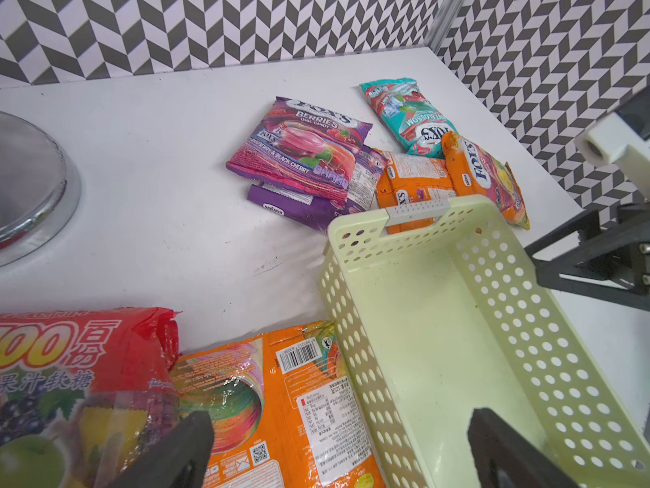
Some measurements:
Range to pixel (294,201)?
about 327mm
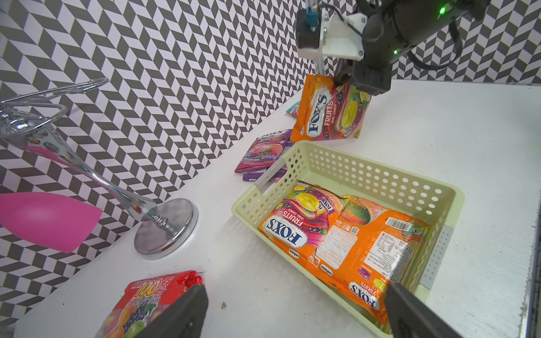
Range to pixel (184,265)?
about 394mm
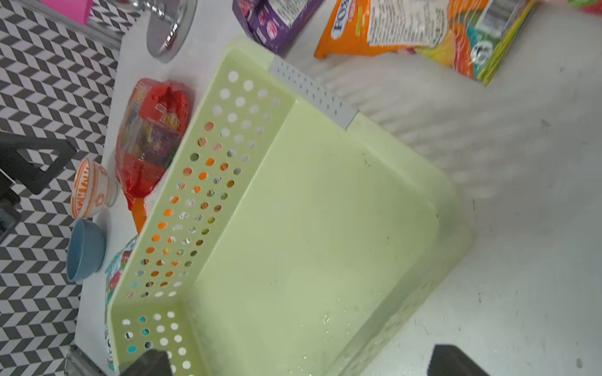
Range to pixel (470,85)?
about 205mm
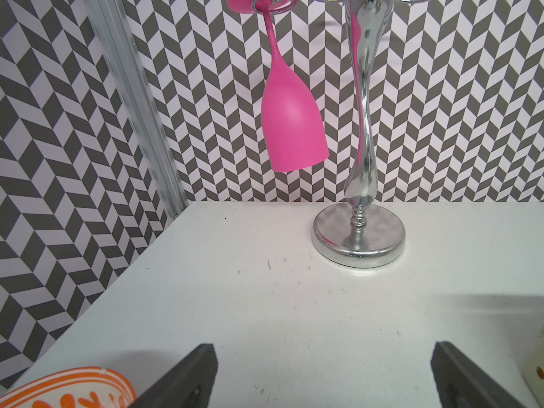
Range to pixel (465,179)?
about 413mm
